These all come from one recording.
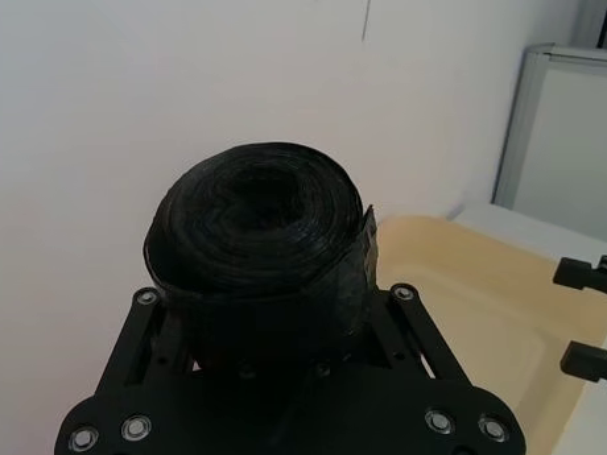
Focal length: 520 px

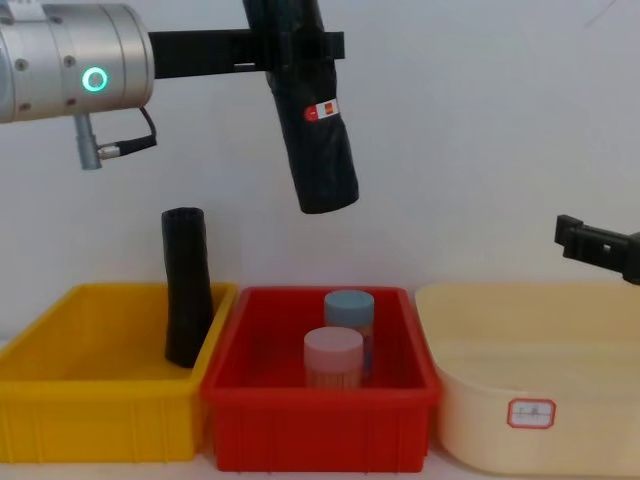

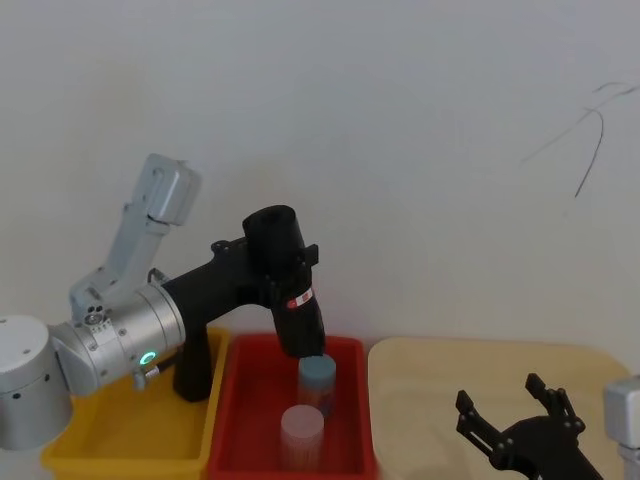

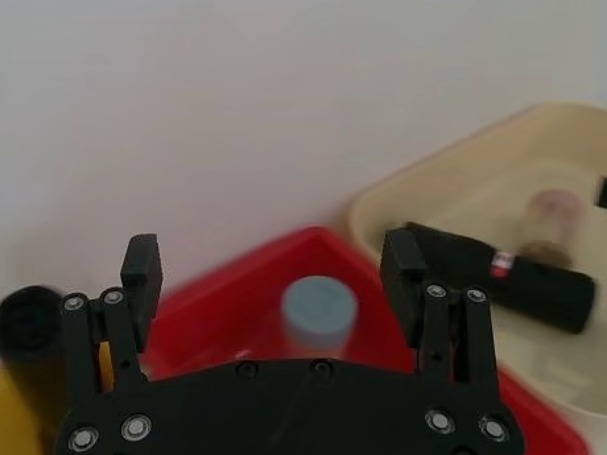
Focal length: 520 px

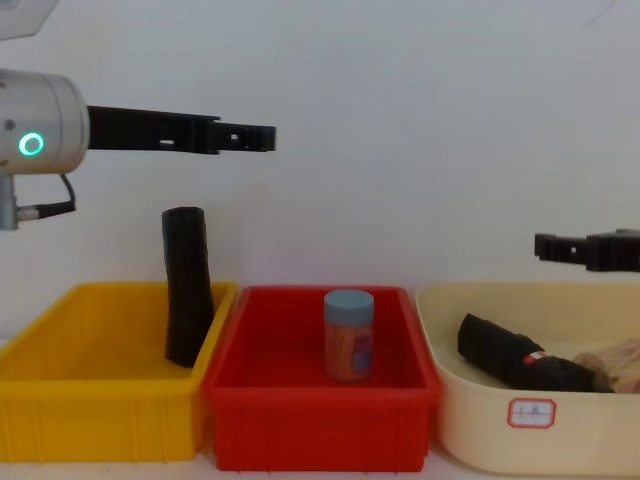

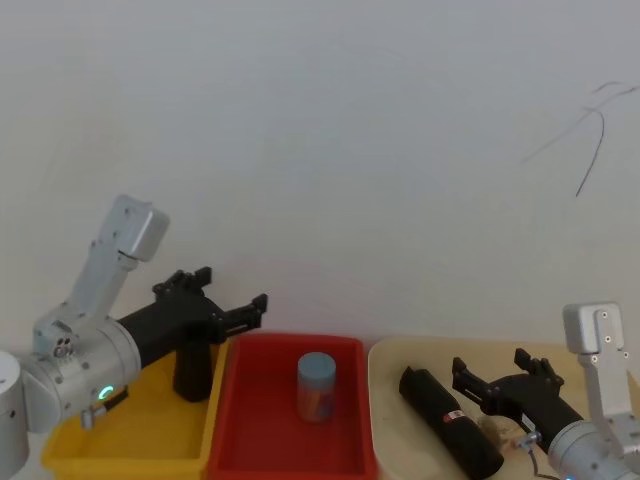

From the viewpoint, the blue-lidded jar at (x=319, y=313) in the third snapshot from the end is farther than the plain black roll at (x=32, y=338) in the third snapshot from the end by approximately 120 mm.
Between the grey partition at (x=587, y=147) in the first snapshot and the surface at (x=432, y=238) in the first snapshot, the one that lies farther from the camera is the grey partition at (x=587, y=147) in the first snapshot.
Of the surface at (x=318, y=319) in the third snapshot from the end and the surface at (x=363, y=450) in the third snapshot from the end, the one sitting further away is the surface at (x=318, y=319) in the third snapshot from the end.
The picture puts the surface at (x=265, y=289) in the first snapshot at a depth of 106 mm.
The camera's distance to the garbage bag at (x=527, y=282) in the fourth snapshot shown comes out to 473 mm.
